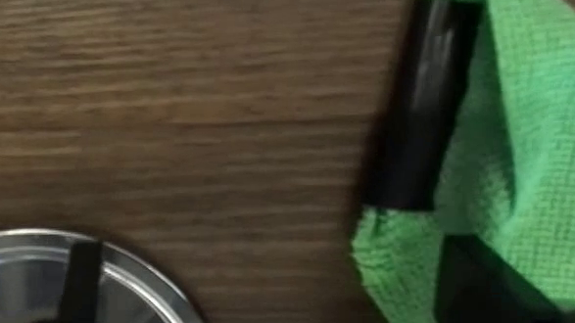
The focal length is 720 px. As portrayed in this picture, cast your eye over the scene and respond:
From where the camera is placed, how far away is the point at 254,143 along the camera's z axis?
186 mm

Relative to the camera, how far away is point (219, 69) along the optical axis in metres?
0.18

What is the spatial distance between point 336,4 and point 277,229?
59mm

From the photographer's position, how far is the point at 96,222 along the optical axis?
184mm

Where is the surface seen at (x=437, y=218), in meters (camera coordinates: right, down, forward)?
(0.036, 0.014, 0.187)

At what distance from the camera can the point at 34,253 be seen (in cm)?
18.0

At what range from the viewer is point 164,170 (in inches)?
7.25

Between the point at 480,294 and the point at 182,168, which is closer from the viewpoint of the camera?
the point at 480,294

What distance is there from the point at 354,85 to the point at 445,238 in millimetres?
43

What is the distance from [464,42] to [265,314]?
8.5cm

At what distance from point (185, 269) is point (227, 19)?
66 mm

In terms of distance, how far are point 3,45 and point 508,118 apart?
0.398ft

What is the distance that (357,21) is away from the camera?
183 mm

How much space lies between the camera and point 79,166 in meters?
0.18

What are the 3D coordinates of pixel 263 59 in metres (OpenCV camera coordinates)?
(-0.006, -0.025, 0.182)

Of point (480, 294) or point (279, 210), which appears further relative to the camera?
point (279, 210)

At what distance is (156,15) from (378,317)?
9.9cm

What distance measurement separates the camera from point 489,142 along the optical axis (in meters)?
0.18

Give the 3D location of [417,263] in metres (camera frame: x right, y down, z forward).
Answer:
(0.032, 0.026, 0.189)

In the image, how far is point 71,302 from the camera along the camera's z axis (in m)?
0.13

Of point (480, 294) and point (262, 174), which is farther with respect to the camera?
point (262, 174)
